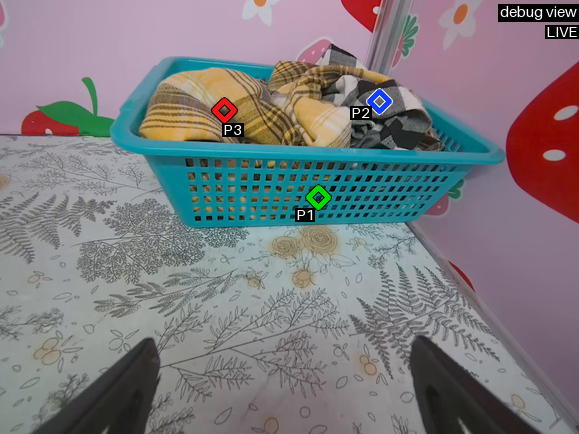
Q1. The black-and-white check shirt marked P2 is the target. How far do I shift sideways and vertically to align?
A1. right: 9.3 cm, up: 6.0 cm

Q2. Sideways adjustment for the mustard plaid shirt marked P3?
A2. left: 5.3 cm

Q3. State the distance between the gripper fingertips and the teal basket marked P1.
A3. 18.1 cm

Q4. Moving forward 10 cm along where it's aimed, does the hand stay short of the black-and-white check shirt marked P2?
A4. yes

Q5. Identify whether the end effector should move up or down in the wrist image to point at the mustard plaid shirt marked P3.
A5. up

